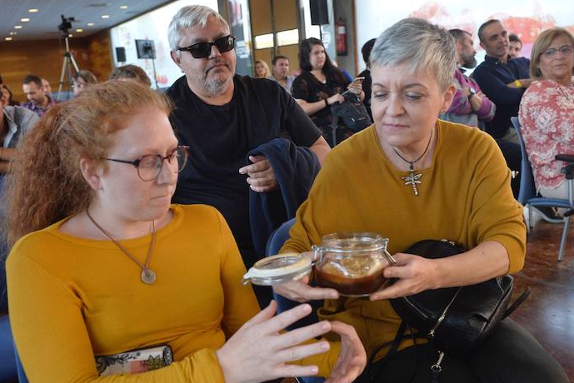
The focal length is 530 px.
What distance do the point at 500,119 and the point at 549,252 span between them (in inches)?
53.4

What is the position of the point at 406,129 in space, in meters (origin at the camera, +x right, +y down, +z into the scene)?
(0.32, -0.16, 1.40)

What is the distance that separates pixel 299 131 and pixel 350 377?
143 centimetres

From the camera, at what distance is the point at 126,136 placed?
3.75ft

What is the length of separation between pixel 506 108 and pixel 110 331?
4.22 m

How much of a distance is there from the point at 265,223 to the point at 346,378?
36.5 inches

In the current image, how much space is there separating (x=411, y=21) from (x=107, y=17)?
18720 millimetres

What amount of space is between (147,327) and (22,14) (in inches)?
686

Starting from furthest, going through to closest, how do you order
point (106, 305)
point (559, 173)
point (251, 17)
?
point (251, 17) → point (559, 173) → point (106, 305)

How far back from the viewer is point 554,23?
6089mm

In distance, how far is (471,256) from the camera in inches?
49.8

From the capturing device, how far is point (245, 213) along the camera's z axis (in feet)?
7.11

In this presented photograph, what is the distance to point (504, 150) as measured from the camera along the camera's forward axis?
425cm

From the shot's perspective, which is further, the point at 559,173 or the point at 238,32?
the point at 238,32

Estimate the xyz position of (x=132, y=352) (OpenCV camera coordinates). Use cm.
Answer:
(-33, 35, 115)

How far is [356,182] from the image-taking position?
1489mm

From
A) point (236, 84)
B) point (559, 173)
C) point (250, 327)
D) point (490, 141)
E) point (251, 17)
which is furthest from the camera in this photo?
point (251, 17)

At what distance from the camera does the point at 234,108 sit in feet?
7.34

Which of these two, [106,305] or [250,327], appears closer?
[250,327]

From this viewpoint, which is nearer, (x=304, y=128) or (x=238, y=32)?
(x=304, y=128)

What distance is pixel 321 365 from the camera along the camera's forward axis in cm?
118

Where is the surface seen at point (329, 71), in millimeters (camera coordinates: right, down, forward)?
(400, -1124, 5011)

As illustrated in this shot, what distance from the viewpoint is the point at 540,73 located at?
337 cm
